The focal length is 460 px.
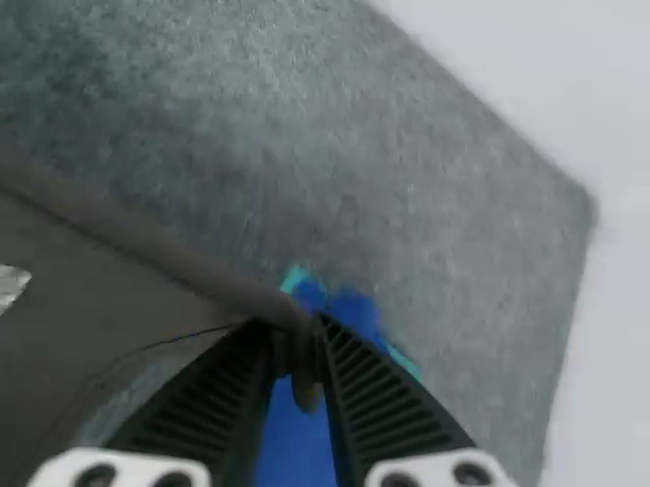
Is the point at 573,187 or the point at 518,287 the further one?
the point at 573,187

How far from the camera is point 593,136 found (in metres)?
0.461

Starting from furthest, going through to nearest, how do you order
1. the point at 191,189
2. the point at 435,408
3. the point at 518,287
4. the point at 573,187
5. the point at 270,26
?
the point at 573,187
the point at 518,287
the point at 270,26
the point at 191,189
the point at 435,408

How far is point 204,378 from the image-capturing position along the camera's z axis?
9.8cm

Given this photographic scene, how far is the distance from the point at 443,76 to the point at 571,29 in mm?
120

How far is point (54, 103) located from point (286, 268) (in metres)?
0.182

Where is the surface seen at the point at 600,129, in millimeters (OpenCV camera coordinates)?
(259, -112, 449)

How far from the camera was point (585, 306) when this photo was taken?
531 millimetres

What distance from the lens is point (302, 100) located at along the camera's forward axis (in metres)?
0.367

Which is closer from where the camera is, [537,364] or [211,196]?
[211,196]

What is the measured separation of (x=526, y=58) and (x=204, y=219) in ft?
1.014

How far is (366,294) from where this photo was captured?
0.382 m

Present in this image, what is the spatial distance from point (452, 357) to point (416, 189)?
0.160 meters

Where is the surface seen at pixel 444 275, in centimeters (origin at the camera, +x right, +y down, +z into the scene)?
(10.2, 2.9, 43.0)

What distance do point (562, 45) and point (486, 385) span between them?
31.1cm

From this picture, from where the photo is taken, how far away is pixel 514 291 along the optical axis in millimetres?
478

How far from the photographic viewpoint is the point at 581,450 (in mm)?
478

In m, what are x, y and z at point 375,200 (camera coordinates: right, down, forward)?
(0.035, -0.038, 0.396)

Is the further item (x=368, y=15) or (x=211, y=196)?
(x=368, y=15)

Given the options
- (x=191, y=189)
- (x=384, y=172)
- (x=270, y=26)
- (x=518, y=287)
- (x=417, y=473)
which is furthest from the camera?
(x=518, y=287)

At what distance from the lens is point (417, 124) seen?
1.412 feet

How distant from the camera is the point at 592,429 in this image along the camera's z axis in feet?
1.567

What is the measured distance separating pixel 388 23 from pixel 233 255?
0.861ft
